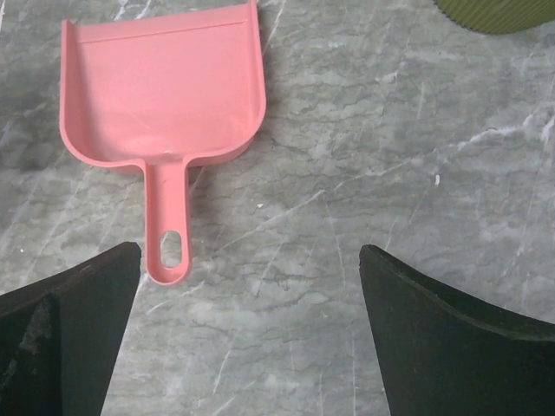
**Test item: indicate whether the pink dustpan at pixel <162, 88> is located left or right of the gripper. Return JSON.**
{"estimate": "left"}

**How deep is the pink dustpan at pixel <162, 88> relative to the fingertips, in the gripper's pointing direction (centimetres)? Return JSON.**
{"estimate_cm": 16}

